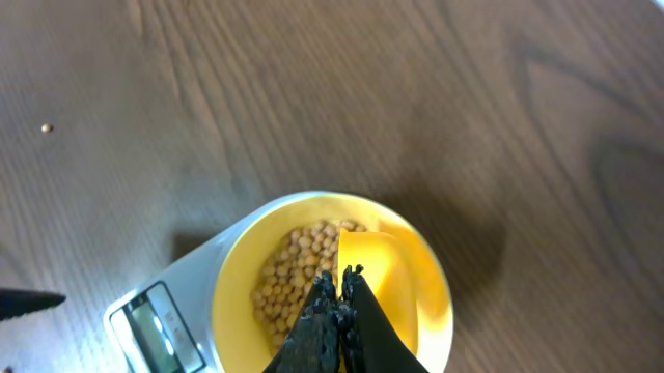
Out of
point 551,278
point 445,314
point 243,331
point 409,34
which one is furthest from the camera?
point 409,34

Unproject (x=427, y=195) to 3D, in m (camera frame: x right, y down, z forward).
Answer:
(0.075, 0.008, 0.253)

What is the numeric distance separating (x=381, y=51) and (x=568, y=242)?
20.1cm

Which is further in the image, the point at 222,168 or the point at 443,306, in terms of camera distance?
the point at 222,168

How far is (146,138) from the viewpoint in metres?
0.285

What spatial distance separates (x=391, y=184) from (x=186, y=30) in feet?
0.739

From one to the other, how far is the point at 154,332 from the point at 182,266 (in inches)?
2.03

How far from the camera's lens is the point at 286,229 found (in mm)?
204

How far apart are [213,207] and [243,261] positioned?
0.302ft

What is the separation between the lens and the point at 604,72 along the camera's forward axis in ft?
0.831

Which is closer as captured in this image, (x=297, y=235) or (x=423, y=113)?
(x=297, y=235)

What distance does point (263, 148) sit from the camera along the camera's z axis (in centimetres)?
27.3

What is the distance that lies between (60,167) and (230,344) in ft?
0.756

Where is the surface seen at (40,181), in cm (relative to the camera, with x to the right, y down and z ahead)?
(-25.1, -0.3, 29.0)

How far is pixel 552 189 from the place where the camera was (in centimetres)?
24.5

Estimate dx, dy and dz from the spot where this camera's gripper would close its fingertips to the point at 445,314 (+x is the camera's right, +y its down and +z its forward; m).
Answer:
(0.058, 0.029, 0.071)

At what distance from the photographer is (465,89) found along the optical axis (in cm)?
26.2

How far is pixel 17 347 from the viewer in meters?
0.271

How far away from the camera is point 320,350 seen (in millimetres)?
61

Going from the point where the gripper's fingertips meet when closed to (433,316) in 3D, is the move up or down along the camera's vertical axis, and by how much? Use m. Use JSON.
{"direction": "down", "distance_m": 0.031}

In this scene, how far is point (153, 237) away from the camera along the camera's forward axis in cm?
27.2

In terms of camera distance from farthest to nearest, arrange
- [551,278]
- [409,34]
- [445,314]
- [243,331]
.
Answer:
[409,34]
[551,278]
[243,331]
[445,314]

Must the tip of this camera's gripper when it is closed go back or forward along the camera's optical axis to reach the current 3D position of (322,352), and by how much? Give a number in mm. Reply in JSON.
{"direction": "back", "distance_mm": 32}

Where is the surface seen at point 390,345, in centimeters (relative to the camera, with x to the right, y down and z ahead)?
(1.1, 2.9, 6.0)

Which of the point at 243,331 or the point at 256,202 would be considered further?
the point at 256,202

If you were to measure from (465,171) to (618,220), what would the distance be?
11.1cm

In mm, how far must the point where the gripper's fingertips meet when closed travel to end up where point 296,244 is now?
114
